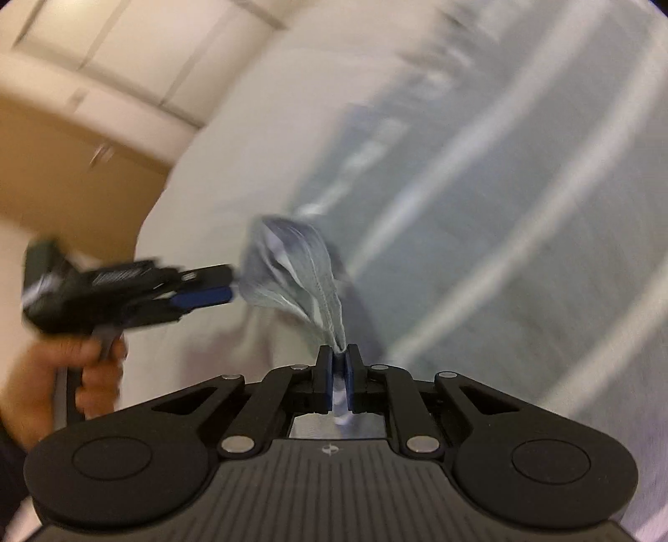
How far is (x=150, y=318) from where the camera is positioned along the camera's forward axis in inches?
8.74

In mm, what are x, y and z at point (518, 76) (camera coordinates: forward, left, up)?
(148, -125, 140)

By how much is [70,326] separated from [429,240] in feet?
0.803

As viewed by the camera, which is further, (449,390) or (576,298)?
(576,298)

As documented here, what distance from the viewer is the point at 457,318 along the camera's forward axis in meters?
0.140

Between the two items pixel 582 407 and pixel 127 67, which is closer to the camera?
pixel 582 407

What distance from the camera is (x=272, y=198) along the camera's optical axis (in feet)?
1.018

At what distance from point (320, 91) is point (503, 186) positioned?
28.5cm

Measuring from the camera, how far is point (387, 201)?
7.78 inches

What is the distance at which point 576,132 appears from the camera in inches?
4.55

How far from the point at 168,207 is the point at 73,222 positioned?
1631 mm

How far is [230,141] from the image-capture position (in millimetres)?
524

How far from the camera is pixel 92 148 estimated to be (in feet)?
4.461

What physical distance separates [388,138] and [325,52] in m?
0.302

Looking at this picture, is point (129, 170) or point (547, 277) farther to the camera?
point (129, 170)

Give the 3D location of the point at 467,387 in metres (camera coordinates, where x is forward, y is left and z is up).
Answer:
(0.080, -0.038, -0.030)

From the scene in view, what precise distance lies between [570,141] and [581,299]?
8.9cm

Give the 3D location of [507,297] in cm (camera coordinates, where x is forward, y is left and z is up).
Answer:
(12.5, -7.8, -0.6)

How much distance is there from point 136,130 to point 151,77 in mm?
343

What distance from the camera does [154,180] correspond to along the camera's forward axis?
1.699 meters

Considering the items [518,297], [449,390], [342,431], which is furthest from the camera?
[342,431]

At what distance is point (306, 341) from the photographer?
0.642 ft

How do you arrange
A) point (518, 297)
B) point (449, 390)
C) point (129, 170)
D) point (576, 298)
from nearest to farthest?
1. point (449, 390)
2. point (576, 298)
3. point (518, 297)
4. point (129, 170)
